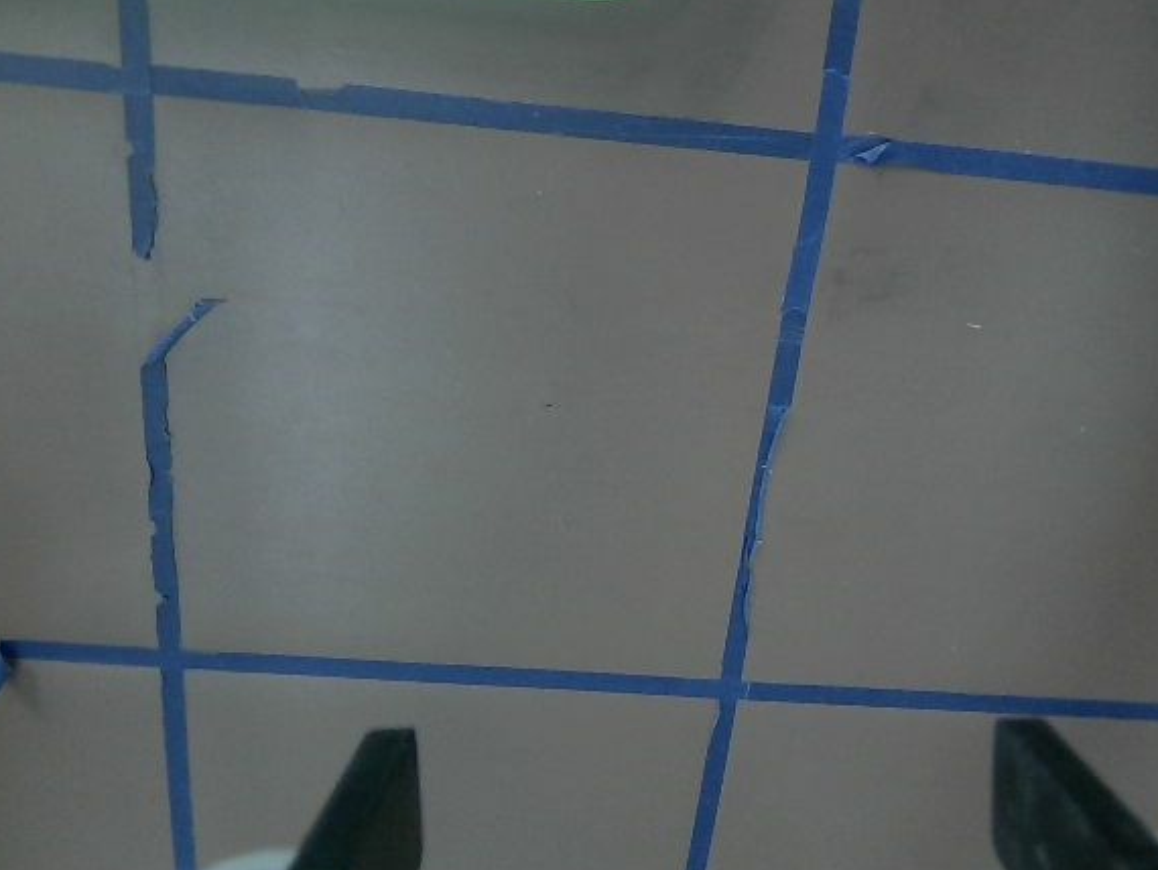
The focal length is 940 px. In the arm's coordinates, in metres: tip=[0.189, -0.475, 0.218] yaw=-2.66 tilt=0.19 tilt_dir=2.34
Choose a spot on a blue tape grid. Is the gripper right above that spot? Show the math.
Blue tape grid: pixel (141, 78)
Going straight down, the gripper lands at: (631, 393)
Error right in the picture ≈ -0.166 m
Error up in the picture ≈ 0.122 m
Picture right, in the arm's axes = (cos(yaw), sin(yaw)) = (cos(-2.66), sin(-2.66)) = (-0.886, -0.463)
Picture up, in the arm's axes = (-sin(yaw), cos(yaw)) = (0.463, -0.886)
Move = error right · picture right + error up · picture up = -0.166 · (-0.886, -0.463) + 0.122 · (0.463, -0.886) = (0.204, -0.031) m
New position = tip + move = (0.189, -0.475) + (0.204, -0.031) = (0.393, -0.506) m
Length of the move = √(0.204² + (-0.031)²) = 0.206 m
Lined up (within 0.02 m)? 0.206 ≥ 0.02, so no
